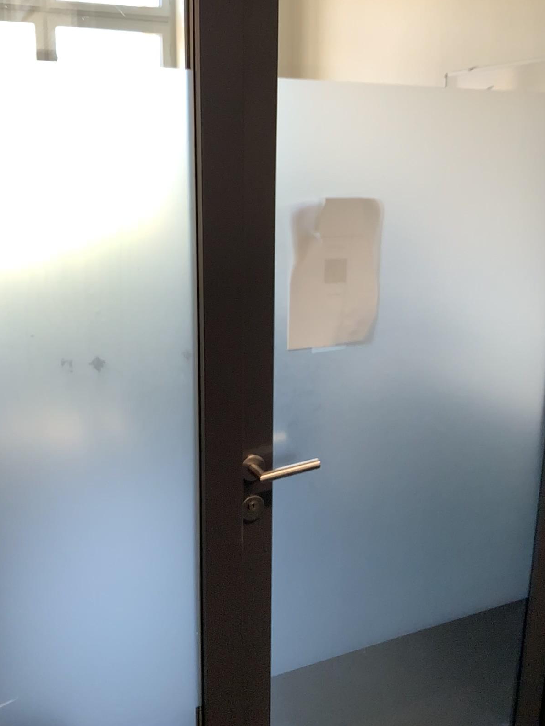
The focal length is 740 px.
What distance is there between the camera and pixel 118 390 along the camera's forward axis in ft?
4.24

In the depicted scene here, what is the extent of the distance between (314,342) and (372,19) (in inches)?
140

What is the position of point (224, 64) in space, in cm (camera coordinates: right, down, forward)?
(-8, -50, 121)

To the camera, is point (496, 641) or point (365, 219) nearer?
point (365, 219)

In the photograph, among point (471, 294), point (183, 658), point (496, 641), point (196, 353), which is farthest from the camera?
point (496, 641)

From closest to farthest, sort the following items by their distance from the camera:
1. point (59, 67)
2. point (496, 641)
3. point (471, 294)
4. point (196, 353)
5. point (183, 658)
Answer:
point (59, 67) → point (196, 353) → point (183, 658) → point (471, 294) → point (496, 641)

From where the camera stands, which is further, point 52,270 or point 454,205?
point 454,205

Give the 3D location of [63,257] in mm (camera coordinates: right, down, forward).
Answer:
(-343, -174, 1195)

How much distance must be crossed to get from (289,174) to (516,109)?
1.78ft

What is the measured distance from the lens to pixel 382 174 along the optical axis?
4.72 feet

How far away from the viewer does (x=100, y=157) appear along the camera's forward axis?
1.18 meters

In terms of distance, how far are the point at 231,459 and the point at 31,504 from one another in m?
0.37

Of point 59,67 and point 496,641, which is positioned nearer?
point 59,67

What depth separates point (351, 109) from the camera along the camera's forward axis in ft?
4.55

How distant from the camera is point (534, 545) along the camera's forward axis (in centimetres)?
191

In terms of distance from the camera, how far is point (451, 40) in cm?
373

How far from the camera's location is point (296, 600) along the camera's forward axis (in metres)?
1.61

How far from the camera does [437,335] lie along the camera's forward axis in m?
1.61

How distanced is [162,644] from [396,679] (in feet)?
3.85

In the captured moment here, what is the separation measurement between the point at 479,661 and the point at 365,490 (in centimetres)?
120

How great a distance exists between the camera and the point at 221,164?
1.25 meters

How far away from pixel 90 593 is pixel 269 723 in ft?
3.44

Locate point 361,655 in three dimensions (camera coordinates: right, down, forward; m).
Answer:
(0.29, 0.96, 2.45)
